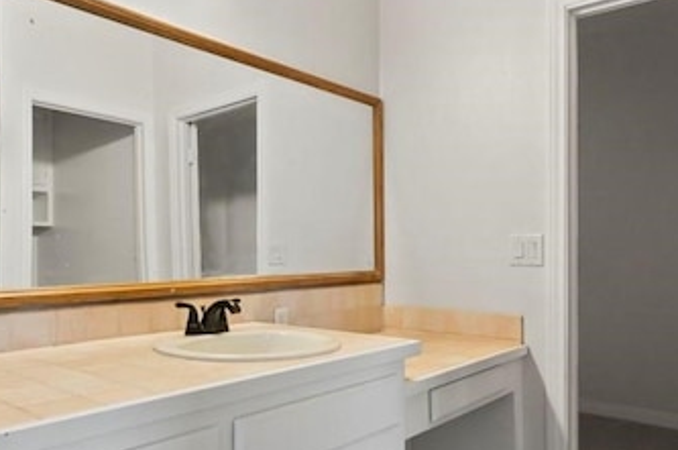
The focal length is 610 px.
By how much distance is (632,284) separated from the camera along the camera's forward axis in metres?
3.94

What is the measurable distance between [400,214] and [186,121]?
103cm

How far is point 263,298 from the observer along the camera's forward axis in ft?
6.66

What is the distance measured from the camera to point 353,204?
2426mm

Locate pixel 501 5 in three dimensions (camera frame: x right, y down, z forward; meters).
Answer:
(0.57, -0.79, 2.32)

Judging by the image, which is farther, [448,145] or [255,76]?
[448,145]

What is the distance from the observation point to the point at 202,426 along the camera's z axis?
40.0 inches

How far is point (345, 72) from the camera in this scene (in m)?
2.42

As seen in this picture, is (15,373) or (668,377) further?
(668,377)

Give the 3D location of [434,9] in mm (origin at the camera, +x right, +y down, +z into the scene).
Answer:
(356, -836, 2471)

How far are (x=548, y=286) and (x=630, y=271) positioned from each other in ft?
6.76

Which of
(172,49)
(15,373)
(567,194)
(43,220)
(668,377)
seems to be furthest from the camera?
(668,377)

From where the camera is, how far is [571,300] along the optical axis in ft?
7.11

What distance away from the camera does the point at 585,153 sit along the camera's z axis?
13.5ft

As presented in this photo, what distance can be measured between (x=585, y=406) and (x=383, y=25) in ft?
9.31

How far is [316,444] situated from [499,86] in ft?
5.07

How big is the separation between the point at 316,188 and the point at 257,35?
58cm

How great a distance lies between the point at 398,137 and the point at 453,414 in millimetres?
1154

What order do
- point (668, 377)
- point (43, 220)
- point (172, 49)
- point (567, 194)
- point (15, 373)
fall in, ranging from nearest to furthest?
point (15, 373) → point (43, 220) → point (172, 49) → point (567, 194) → point (668, 377)

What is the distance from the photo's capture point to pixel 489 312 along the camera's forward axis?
2294 millimetres

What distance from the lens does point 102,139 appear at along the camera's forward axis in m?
1.57

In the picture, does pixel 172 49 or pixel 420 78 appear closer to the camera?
pixel 172 49

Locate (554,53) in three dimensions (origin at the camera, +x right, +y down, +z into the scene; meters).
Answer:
(0.71, -0.57, 2.18)
